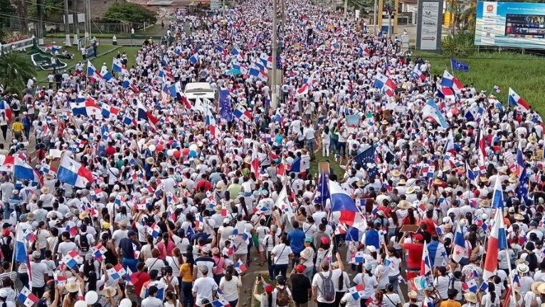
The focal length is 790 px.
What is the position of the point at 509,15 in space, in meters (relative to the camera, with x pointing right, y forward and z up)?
(15.40, 51.43, 8.99)

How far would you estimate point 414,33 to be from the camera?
72084 millimetres

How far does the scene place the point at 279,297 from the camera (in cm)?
1044

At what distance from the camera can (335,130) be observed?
853 inches

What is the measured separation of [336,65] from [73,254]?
23830mm

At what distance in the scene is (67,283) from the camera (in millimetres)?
10273

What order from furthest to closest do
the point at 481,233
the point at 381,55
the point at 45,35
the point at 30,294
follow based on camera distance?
the point at 45,35
the point at 381,55
the point at 481,233
the point at 30,294

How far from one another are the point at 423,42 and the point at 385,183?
37.4 meters

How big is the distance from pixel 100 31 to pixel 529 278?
210 ft

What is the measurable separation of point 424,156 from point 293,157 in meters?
2.95

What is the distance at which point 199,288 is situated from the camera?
1053 cm

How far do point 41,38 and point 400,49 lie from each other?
25.1 m

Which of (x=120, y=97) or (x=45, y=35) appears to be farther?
(x=45, y=35)

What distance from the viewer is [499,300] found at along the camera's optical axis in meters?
10.7

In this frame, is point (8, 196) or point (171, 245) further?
point (8, 196)

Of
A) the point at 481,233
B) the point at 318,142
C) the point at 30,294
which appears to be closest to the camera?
the point at 30,294

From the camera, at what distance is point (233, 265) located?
1183 cm

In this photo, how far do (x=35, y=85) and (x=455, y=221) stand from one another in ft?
70.6

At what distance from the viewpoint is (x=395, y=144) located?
18836mm

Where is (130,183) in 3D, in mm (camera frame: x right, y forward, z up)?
(-2853, 15751, -601)

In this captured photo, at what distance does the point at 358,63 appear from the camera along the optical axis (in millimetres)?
34494

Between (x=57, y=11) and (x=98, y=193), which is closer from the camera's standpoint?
(x=98, y=193)

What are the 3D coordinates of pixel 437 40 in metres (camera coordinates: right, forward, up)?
(10.78, 51.39, 7.32)
